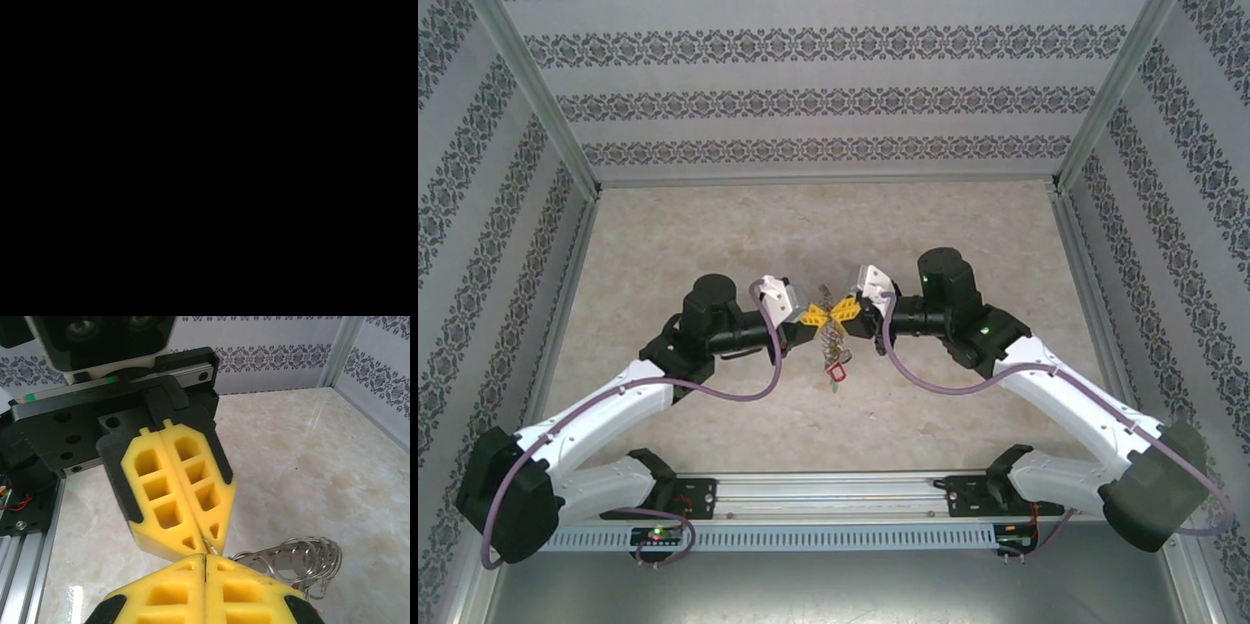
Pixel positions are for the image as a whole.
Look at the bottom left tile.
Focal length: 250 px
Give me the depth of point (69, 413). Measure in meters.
0.107 meters
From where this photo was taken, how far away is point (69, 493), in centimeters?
43.2 centimeters
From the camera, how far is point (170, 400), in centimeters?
11.6 centimeters
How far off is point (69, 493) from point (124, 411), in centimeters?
38.1 centimeters
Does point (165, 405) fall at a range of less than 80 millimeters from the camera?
no
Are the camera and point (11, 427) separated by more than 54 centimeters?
no
